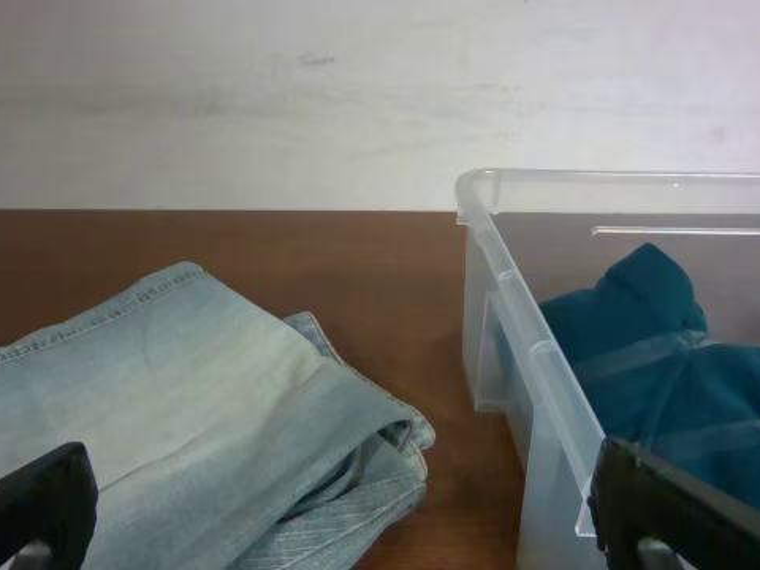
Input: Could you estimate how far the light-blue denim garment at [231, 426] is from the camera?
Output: 29 cm
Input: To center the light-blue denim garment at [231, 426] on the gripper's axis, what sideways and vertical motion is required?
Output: left by 7 cm, down by 13 cm
